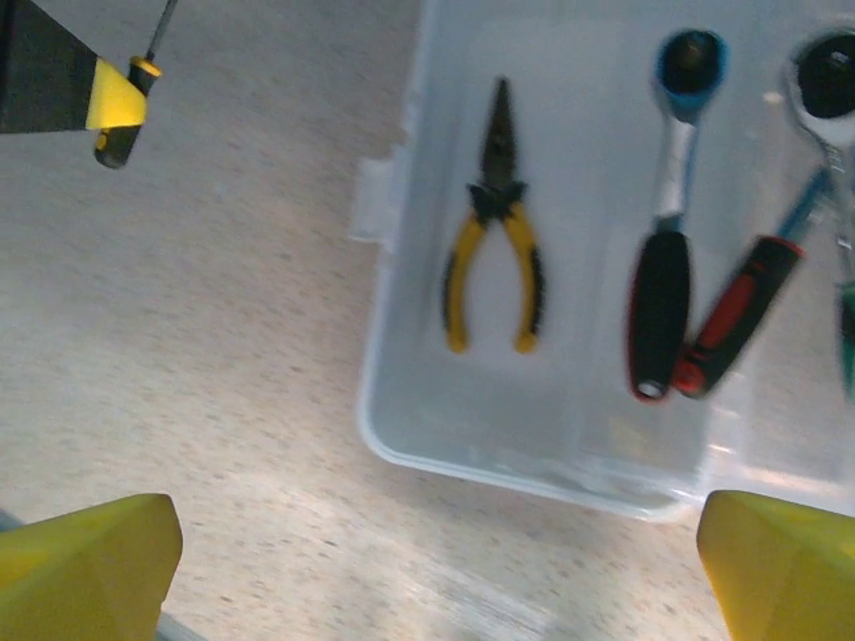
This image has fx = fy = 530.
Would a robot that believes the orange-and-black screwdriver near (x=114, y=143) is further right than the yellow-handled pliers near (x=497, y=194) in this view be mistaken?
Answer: Yes.
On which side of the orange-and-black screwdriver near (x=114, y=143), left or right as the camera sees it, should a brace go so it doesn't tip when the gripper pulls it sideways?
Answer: Right.
